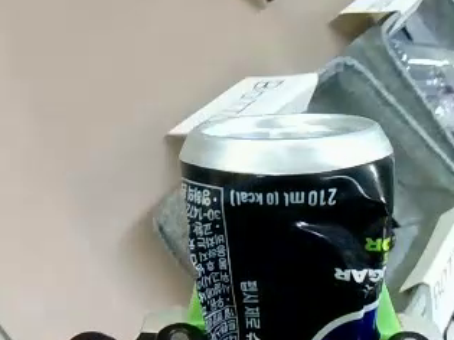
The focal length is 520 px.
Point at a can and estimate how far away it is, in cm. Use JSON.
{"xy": [287, 192], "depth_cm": 9.4}
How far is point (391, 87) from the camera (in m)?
0.63
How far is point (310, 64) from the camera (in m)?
0.67
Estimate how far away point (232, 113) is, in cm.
49.9
